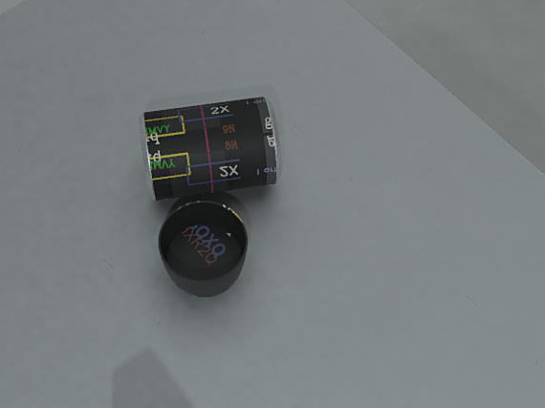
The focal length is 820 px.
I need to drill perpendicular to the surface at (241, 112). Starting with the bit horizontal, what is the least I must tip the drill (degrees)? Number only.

76

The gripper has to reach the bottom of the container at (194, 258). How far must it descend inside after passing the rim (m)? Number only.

0.035

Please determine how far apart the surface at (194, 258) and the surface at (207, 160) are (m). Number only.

0.083

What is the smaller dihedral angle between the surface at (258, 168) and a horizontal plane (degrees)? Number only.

66

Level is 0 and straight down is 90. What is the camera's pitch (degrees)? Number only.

63

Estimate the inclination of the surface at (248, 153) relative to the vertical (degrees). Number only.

47

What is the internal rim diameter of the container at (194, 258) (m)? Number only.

0.067

